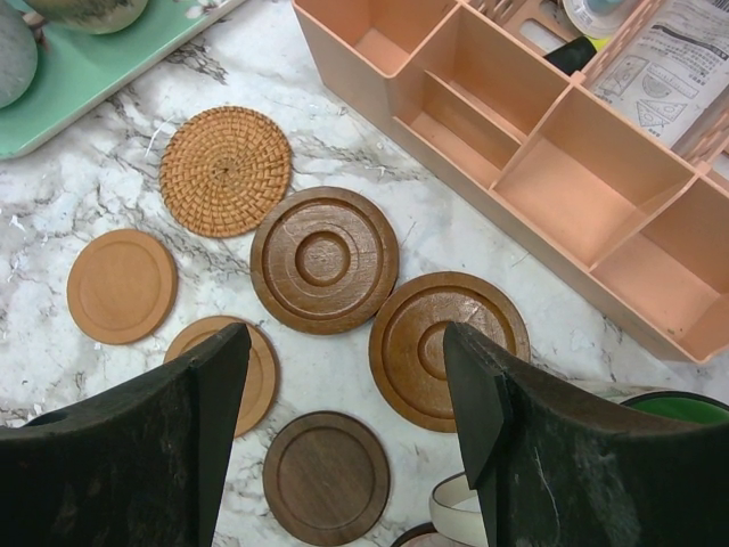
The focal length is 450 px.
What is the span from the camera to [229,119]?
35.5 centimetres

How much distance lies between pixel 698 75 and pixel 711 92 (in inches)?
0.59

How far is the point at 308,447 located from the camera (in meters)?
0.313

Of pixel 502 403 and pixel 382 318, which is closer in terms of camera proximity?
pixel 502 403

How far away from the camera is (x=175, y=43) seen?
1.179 ft

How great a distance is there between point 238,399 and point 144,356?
24.4 cm

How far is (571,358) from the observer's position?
0.307m

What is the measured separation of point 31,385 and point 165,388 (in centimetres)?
34.8

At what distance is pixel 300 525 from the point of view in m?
0.306

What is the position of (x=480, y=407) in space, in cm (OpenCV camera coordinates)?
(2.7, 3.1, 10.6)

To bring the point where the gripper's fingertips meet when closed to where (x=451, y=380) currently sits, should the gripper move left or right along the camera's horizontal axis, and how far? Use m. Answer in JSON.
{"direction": "right", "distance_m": 0.033}

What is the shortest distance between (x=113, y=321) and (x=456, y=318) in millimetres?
259

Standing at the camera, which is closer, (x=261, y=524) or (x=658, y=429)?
(x=658, y=429)

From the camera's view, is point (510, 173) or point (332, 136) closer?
point (510, 173)

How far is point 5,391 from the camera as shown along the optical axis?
0.350m

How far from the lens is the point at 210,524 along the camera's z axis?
10.9cm

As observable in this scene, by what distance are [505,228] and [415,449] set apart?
167mm

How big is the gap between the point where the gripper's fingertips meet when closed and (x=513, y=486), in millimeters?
76

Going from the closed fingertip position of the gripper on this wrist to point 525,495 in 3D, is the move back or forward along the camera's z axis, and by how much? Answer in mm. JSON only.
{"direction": "back", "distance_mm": 71}

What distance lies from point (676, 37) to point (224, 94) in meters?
0.338

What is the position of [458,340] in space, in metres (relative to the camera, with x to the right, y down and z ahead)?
(0.026, 0.018, 0.127)

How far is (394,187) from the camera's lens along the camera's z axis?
13.28 inches

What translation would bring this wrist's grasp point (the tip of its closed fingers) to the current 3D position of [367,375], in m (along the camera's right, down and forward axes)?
(0.007, 0.053, 0.172)

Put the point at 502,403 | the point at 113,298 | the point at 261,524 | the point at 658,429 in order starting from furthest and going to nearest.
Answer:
1. the point at 113,298
2. the point at 261,524
3. the point at 502,403
4. the point at 658,429

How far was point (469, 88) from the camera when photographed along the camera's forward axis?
1.054 feet

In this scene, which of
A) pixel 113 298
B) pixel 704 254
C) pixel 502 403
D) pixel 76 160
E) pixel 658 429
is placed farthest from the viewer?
pixel 76 160

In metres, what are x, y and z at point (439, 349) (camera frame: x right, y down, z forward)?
(0.050, 0.051, 0.312)
